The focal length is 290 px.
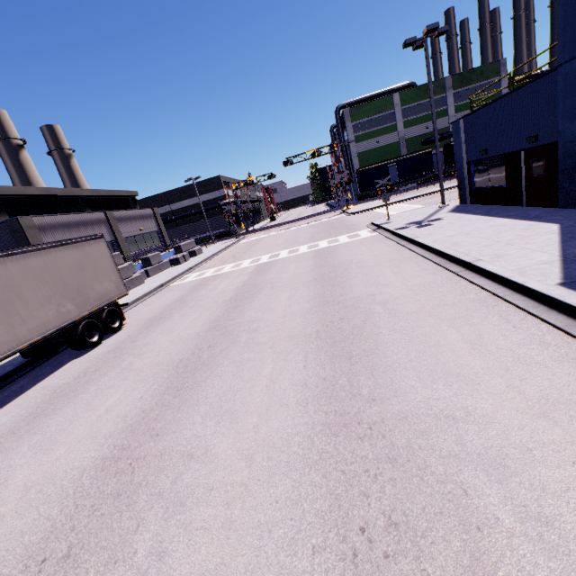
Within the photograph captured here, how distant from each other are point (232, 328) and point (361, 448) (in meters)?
5.95

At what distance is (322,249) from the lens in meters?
17.7

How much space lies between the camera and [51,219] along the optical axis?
66.5ft

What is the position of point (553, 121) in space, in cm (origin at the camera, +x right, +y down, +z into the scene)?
(1003, -630, 1086)

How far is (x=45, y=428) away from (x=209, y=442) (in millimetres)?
4406

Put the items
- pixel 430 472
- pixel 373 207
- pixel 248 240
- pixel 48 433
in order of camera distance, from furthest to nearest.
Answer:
pixel 248 240
pixel 373 207
pixel 48 433
pixel 430 472

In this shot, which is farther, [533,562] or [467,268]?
[467,268]

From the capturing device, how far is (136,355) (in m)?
8.95

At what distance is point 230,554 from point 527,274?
7.71 meters

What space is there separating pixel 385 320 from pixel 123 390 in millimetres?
6531

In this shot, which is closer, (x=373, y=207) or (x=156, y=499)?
(x=156, y=499)

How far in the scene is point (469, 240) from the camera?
33.9 feet

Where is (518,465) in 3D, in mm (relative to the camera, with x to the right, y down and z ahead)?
(2419, 1862, 3018)

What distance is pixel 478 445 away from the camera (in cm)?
334

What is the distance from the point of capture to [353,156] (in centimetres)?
4928

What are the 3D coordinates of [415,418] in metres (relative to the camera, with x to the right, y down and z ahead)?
(1.74, 1.79, 3.93)

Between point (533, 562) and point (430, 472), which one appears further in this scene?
point (430, 472)

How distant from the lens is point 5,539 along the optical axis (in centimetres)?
382

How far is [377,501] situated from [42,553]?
4058 millimetres

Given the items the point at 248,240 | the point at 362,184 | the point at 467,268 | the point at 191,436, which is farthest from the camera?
the point at 362,184

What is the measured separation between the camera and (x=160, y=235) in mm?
33594

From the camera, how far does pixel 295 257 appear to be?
17547 millimetres

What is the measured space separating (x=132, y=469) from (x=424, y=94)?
58715mm
